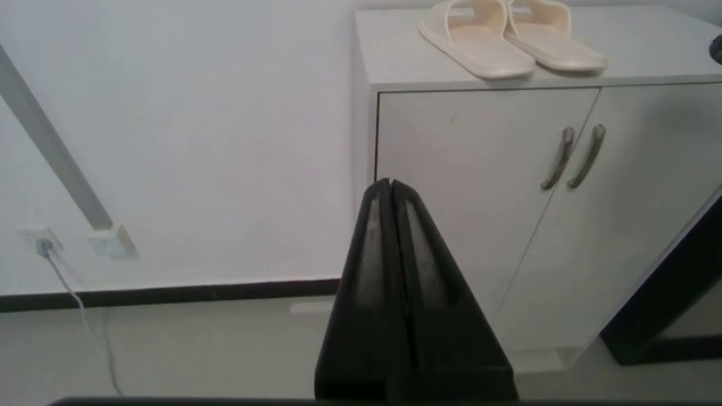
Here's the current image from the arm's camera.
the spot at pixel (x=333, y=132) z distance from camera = 79.5 cm
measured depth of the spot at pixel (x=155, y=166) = 80.6 cm
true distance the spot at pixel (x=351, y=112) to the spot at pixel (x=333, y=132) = 6.5 cm
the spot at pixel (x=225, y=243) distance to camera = 97.8 cm
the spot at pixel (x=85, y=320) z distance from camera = 105.0 cm
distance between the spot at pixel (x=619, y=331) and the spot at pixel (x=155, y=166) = 127.8 cm
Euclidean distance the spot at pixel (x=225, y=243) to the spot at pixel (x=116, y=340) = 43.3 cm
